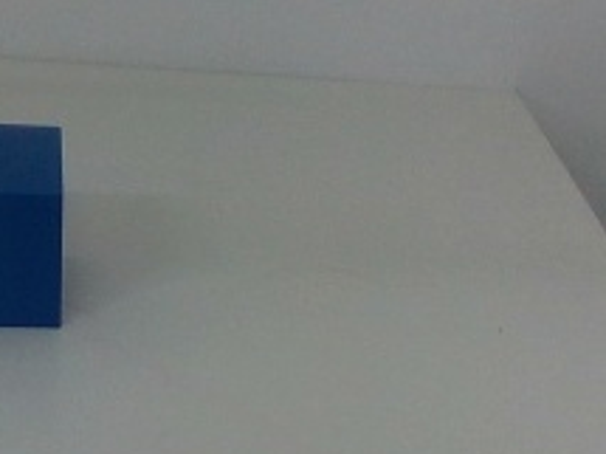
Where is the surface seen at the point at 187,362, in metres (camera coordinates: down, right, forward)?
(0.045, -0.038, 0.420)

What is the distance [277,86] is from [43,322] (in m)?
0.271

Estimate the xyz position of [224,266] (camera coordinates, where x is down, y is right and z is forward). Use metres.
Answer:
(0.015, -0.030, 0.483)

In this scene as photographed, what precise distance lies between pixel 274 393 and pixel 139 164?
17.7 centimetres

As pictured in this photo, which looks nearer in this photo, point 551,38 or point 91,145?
point 91,145

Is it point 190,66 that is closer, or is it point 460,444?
point 460,444

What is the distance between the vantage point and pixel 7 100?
0.603 meters

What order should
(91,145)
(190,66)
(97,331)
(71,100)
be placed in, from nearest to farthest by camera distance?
(97,331) < (91,145) < (71,100) < (190,66)

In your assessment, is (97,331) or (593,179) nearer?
(97,331)

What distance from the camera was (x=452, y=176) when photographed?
58.9cm

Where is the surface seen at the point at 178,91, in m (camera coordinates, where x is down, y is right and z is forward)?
(-0.068, -0.062, 0.642)

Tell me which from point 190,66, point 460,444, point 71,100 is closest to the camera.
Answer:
point 460,444

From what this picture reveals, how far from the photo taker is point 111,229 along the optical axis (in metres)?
0.497

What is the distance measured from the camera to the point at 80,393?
39.6cm

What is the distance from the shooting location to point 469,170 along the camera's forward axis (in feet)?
1.954

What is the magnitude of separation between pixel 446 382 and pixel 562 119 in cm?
30.1

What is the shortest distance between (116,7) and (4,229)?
25.6 centimetres

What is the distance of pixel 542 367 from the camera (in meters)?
0.446

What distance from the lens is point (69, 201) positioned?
0.516 metres

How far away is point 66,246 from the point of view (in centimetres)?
48.1

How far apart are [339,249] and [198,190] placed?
0.073 m

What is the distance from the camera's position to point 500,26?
66.9 centimetres

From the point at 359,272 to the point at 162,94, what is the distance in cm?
18.7
